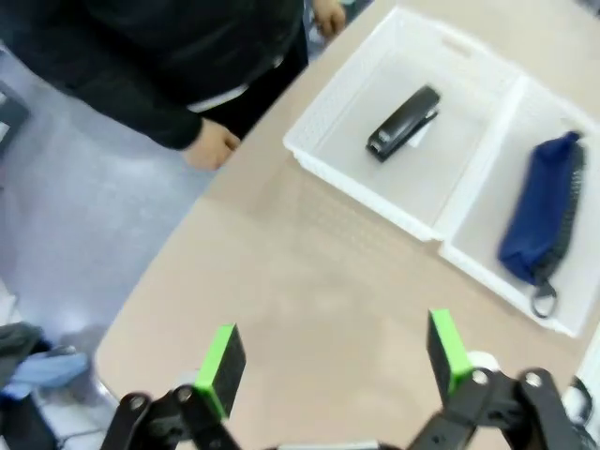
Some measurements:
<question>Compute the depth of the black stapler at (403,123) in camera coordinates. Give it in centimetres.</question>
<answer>40.5cm</answer>
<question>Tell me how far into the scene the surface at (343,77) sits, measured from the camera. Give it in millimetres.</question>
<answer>410mm</answer>
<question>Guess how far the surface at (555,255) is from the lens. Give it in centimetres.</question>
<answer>30.1cm</answer>
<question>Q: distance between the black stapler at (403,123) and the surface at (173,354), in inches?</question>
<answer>16.9in</answer>
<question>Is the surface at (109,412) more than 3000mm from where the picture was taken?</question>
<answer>no</answer>
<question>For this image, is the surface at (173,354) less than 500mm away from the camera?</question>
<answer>yes</answer>
